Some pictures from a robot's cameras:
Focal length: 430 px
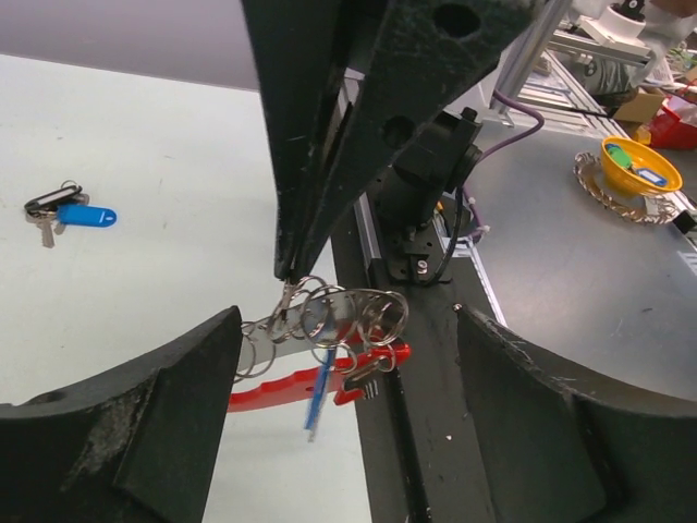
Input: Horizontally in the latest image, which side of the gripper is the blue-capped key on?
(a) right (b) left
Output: b
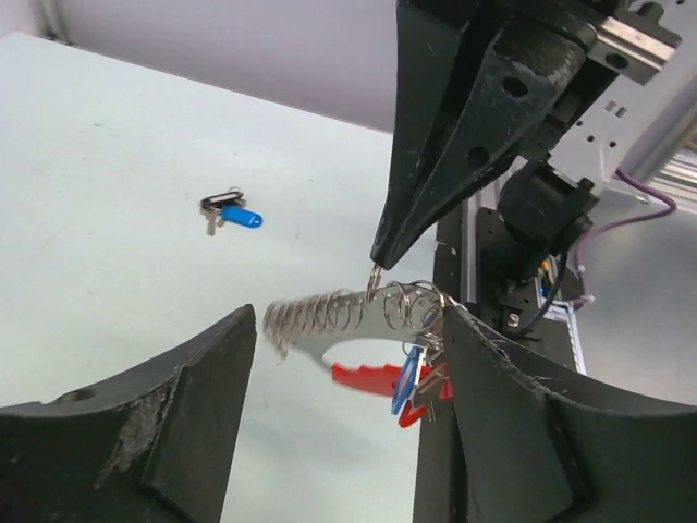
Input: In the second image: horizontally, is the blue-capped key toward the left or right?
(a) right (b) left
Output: b
